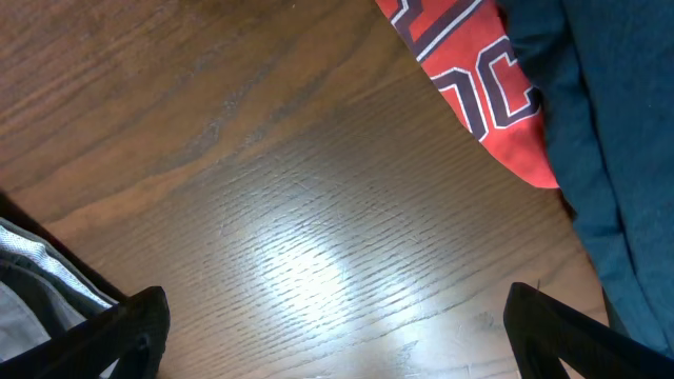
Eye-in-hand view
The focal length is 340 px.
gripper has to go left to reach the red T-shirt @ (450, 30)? No.
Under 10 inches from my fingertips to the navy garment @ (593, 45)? Yes.
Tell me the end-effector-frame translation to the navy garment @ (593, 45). 4.7 inches to the right, 2.6 inches up and 3.8 inches forward.
